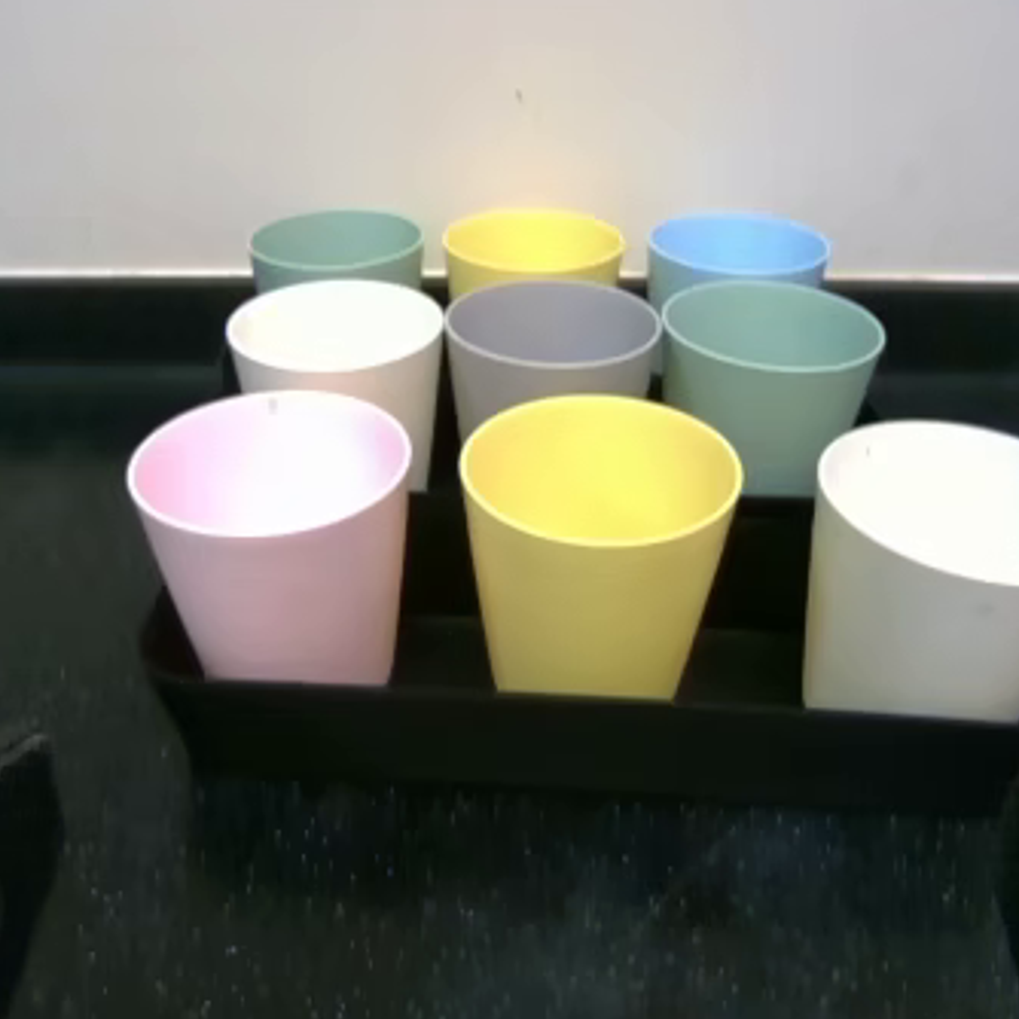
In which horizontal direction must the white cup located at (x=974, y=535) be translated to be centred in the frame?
left
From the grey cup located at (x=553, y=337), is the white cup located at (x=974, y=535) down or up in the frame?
down
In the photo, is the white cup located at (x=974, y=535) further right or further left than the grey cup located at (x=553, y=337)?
right
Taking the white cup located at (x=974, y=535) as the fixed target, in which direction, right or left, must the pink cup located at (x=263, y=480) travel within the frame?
right
